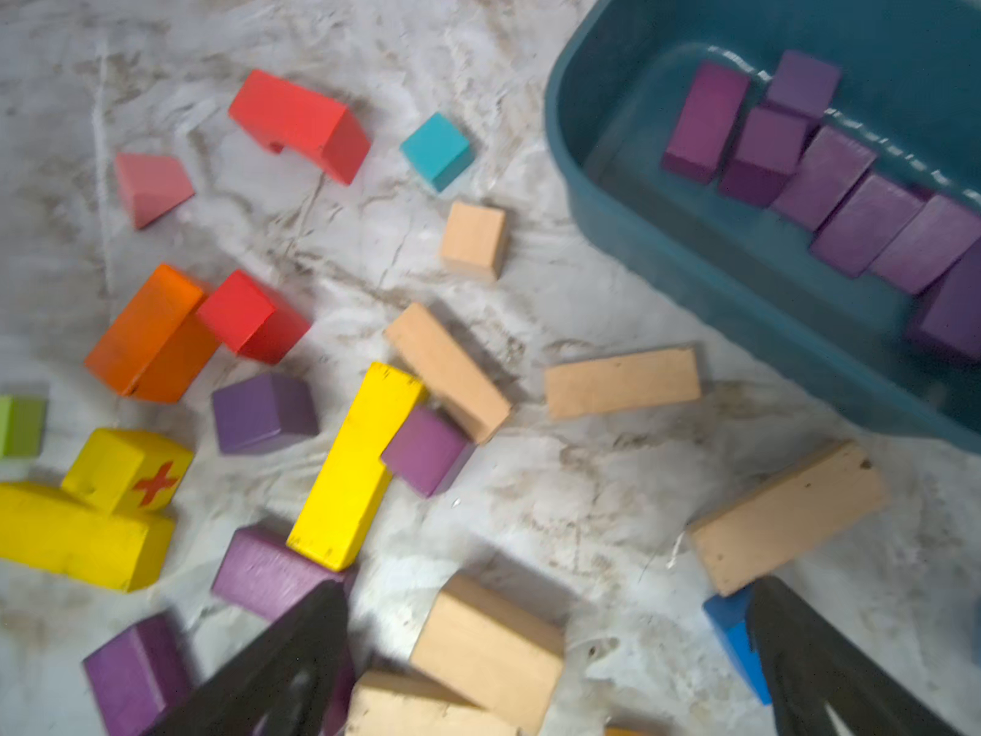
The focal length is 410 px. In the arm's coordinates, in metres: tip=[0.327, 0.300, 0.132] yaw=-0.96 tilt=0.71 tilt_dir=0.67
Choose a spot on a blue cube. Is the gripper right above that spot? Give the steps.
Blue cube: pixel (731, 630)
Going straight down, the gripper lands at: (563, 534)
Gap right in the picture ≈ 0.068 m
Gap up in the picture ≈ -0.030 m
Picture right, in the arm's axes = (cos(yaw), sin(yaw)) = (cos(-0.96), sin(-0.96)) = (0.574, -0.819)
Picture up, in the arm's axes = (-sin(yaw), cos(yaw)) = (0.819, 0.574)
Move = gap right · picture right + gap up · picture up = 0.068 · (0.574, -0.819) + (-0.030) · (0.819, 0.574) = (0.014, -0.073) m
Goal = tip + move = (0.327, 0.300) + (0.014, -0.073) = (0.341, 0.227) m
Length of the move = √(0.014² + (-0.073)²) = 0.074 m
Lined up (within 0.02 m)? 0.074 ≥ 0.02, so no
